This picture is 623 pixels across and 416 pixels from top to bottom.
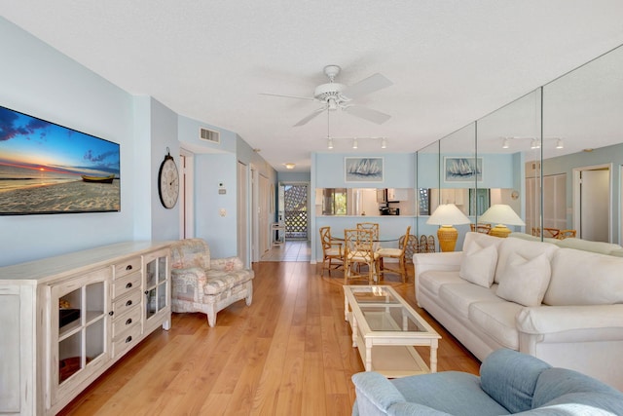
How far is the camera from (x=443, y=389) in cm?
132

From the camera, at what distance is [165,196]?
11.8 ft

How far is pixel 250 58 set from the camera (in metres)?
2.42

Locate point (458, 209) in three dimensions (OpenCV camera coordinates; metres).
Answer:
(2.05, 0.03, 4.20)

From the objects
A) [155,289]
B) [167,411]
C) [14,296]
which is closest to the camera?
[14,296]

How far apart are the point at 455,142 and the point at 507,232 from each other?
74.3 inches

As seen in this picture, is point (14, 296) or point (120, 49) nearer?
point (14, 296)

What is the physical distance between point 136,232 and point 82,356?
161 centimetres

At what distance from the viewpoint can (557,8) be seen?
1.83 meters

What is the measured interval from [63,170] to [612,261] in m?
3.95

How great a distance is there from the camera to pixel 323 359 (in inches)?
96.3

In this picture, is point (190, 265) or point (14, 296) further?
point (190, 265)

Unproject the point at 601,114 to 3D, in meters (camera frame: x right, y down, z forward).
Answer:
(2.52, -0.81, 2.60)

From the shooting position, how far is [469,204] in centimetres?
457

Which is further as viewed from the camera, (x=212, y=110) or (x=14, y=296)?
(x=212, y=110)

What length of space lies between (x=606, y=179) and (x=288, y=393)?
10.0 feet

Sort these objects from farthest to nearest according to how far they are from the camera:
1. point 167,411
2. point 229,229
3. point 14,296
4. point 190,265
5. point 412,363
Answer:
point 229,229 → point 190,265 → point 412,363 → point 167,411 → point 14,296

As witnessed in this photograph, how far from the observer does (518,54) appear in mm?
2367

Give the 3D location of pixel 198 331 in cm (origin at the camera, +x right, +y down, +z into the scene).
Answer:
(-113, 124, 299)

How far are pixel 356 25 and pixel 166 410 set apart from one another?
2.73 metres

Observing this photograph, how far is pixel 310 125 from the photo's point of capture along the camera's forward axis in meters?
4.38

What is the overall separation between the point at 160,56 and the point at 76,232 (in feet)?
5.21

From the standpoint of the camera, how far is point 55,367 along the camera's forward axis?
1.64m
